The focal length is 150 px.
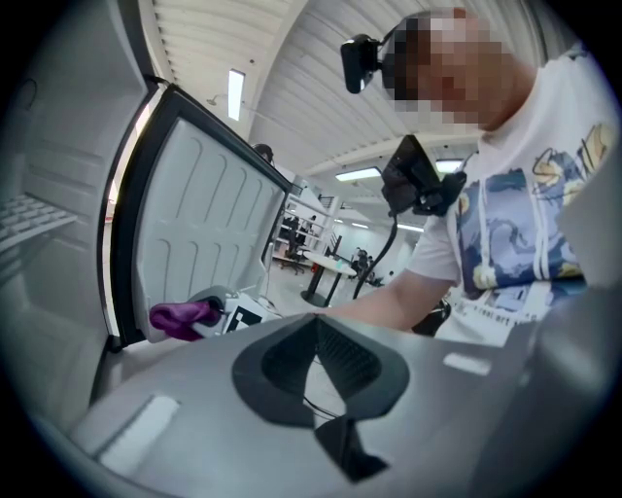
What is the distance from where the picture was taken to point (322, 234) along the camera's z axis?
4.090 meters

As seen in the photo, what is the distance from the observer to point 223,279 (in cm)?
33.4

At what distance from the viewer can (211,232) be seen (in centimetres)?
26.3

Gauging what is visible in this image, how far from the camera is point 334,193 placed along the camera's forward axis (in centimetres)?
422.0

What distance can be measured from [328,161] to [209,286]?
347.4cm

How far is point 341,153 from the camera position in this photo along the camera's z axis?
261.2 centimetres

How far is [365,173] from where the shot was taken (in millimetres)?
2415

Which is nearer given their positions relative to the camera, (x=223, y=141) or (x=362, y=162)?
(x=223, y=141)

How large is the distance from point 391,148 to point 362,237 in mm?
2934

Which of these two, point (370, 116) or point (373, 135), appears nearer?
point (370, 116)

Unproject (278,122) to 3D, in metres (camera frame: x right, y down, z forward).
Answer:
(-0.635, -2.228, 2.159)

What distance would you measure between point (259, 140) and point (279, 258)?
3005 mm

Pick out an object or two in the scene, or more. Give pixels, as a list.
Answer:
- cloth (183, 316)

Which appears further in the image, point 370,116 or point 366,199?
point 366,199

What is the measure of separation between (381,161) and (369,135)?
0.616 m

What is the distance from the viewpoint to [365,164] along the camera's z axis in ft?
8.578

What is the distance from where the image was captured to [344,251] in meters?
4.532

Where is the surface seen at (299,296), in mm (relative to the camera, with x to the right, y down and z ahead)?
(-233, 878, 2416)
